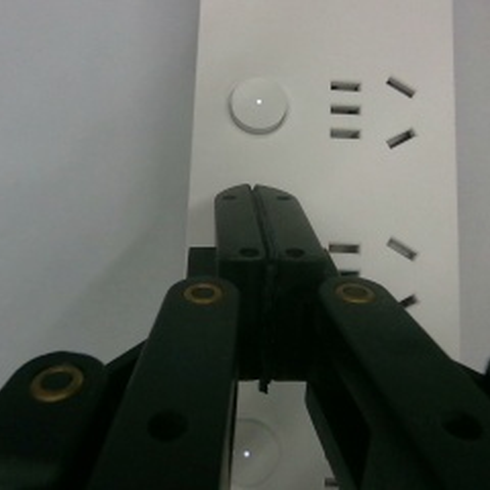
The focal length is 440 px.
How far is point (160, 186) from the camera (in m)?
0.14
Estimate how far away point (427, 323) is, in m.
0.11
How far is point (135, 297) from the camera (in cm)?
13.7
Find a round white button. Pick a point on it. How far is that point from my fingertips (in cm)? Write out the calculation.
Where the fingertips would meet: at (260, 253), depth ≈ 11.2 cm
Round white button: at (258, 105), depth ≈ 11.4 cm
Forward = object depth - fingertip depth = 11.4 - 11.2 = 0.2 cm
Right of the fingertips ≈ 0.0 cm
Down from the fingertips ≈ -3.8 cm
Distance = √(forward² + right² + down²) = √(0.2² + 0.0² + (-3.8)²) = 3.8 cm
